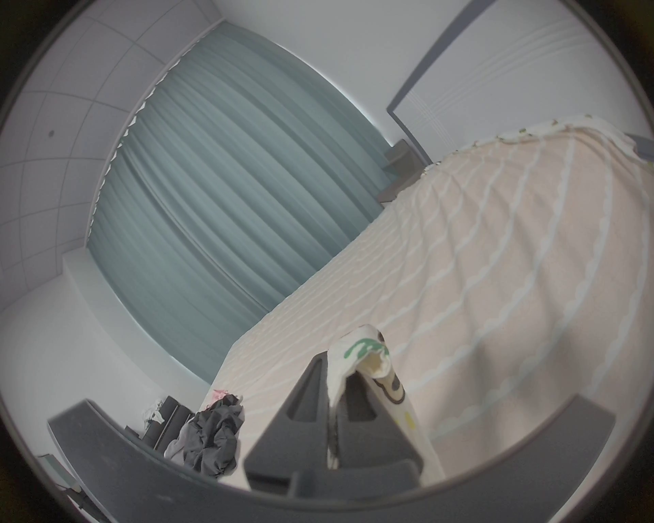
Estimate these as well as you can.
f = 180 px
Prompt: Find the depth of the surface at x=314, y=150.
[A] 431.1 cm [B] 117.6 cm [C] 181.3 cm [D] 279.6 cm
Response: B

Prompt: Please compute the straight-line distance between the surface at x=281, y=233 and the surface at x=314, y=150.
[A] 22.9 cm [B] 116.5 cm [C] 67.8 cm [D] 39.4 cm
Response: C

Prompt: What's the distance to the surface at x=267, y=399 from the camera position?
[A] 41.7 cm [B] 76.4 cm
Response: A

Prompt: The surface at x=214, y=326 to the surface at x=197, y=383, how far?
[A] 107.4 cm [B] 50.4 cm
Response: A

